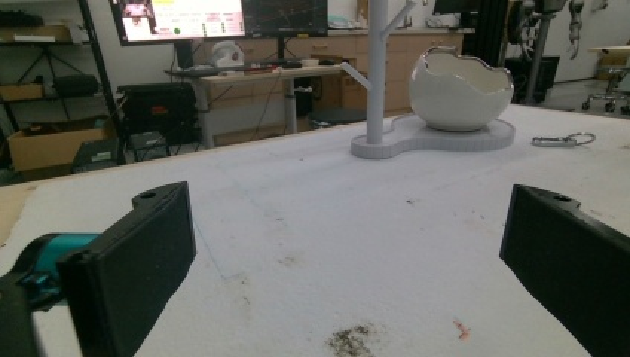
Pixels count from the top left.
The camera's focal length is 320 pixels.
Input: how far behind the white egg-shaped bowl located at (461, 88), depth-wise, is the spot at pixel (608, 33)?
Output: 330 centimetres
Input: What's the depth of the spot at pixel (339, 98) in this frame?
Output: 225 centimetres
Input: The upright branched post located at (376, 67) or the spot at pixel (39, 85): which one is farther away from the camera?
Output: The spot at pixel (39, 85)
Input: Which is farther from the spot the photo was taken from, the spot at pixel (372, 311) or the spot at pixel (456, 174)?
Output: The spot at pixel (456, 174)
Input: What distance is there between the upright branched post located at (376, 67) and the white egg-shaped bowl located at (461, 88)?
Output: 11 centimetres
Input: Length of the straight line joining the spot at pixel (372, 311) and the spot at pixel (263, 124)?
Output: 196 centimetres
